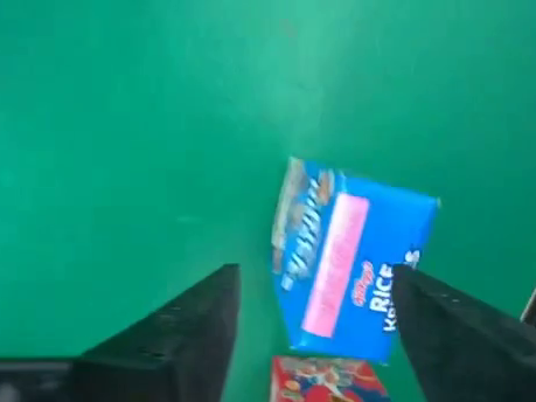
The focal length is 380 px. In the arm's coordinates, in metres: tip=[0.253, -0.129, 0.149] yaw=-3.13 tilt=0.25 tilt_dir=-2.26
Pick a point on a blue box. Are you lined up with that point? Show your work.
Blue box: pixel (355, 257)
Where the gripper would land: (261, 208)
Offset right in the image: about 0.022 m
Offset up in the image: about -0.002 m
Image right, in the arm's axes = (cos(yaw), sin(yaw)) = (cos(-3.13), sin(-3.13)) = (-1.000, -0.012)
Image up, in the arm's axes = (-sin(yaw), cos(yaw)) = (0.012, -1.000)
Move = offset right * image right + offset up * image up = 0.022 * (-1.000, -0.012) + (-0.002) * (0.012, -1.000) = (-0.022, 0.002) m
New position = tip + move = (0.253, -0.129) + (-0.022, 0.002) = (0.231, -0.127) m
Distance to move = sqrt((-0.022)^2 + 0.002^2) = 0.022 m
Lined up (within 0.02 m)? 0.022 >= 0.02, so no
